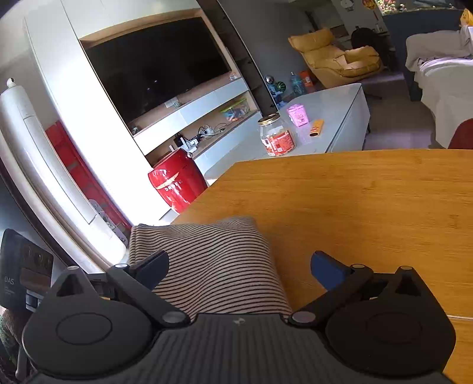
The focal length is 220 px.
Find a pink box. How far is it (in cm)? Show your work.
Location: (298, 115)
Opposite edges: (293, 104), (302, 125)
Apparent size = sqrt((302 - 293)^2 + (125 - 104)^2) = 23 px
Actual size: about 10.2 cm
Depth = focal length * actual size / apparent size = 220 * 10.2 / 23 = 97.6 cm
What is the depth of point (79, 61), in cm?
128.0
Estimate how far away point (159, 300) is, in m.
0.06
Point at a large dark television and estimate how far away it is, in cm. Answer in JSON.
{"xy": [145, 67], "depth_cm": 181.5}
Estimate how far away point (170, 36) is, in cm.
192.8
